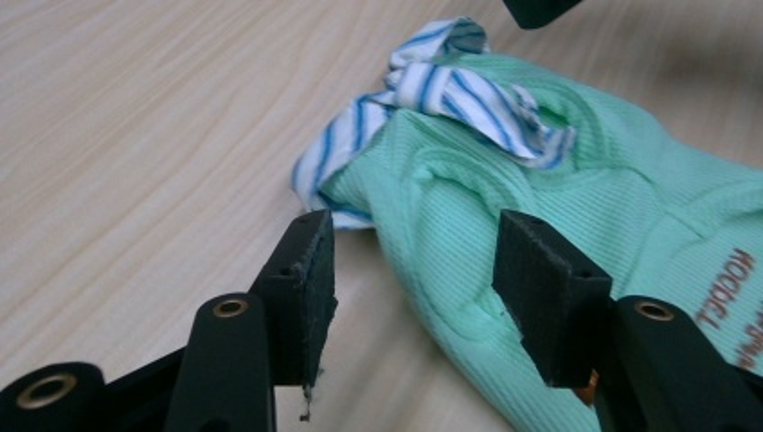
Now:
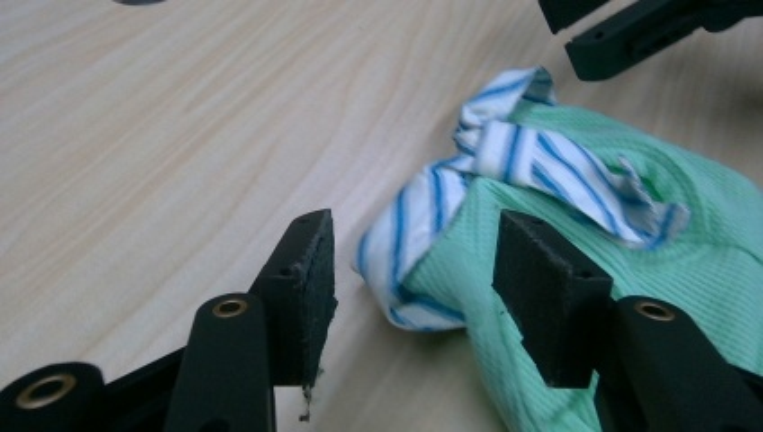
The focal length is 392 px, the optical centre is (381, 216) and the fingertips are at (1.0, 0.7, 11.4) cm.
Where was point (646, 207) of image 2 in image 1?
[539, 129]
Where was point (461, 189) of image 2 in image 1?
[382, 118]
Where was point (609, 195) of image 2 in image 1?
[509, 120]
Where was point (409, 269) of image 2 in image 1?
[328, 178]
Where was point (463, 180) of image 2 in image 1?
[385, 112]
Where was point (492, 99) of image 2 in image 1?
[417, 45]
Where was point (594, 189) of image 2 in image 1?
[495, 115]
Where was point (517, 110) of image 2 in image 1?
[442, 56]
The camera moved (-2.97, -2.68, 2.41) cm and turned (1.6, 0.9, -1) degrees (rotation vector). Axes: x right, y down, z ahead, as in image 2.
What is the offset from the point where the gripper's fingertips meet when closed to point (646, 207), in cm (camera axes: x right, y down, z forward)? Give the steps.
Match in image 1: (539, 129)
Lens distortion: small
Without the rotation = (539, 129) rotated by (-1.6, -0.9, 1) degrees = (532, 144)
Disparity in x = 532 - 646 = -114 px
Pixels from centre = 532 - 381 = 151 px
Depth = (focal length × move right - pixels from centre × move ahead) / disparity = (392 × (-2.97) - 151 × 2.41) / (-114) = (-1164.24 - 363.91) / (-114) = -1528.15 / (-114) = 13.4 cm
Right of the camera = (x - centre x) × depth / focal length = (646 - 381) × 13.4 / 392 = 9.1 cm
Down from the camera = (y - centre y) × depth / focal length = (207 - 216) × 13.4 / 392 = -0.3 cm
From the fingertips = (right, down, depth) - fingertips = (9.1, -0.3, 13.4) - (1.0, 0.7, 11.4) = (8.1, -1.0, 2.0) cm
If I closed now, would that point be between the fingertips? no
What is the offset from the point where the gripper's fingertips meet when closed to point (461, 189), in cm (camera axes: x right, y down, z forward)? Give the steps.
Match in image 1: (382, 118)
Lens distortion: small
Without the rotation = (382, 118) rotated by (-1.6, -0.9, 1) degrees = (377, 130)
Disparity in x = 377 - 461 = -84 px
Pixels from centre = 377 - 381 = -4 px
Depth = (focal length × move right - pixels from centre × move ahead) / disparity = (392 × (-2.97) - (-4) × 2.41) / (-84) = (-1164.24 - (-9.64)) / (-84) = -1154.6 / (-84) = 13.7 cm
Right of the camera = (x - centre x) × depth / focal length = (461 - 381) × 13.7 / 392 = 2.8 cm
Down from the camera = (y - centre y) × depth / focal length = (189 - 216) × 13.7 / 392 = -0.9 cm
From the fingertips = (right, down, depth) - fingertips = (2.8, -0.9, 13.7) - (1.0, 0.7, 11.4) = (1.8, -1.6, 2.3) cm
If I closed now, would that point be between the fingertips? no
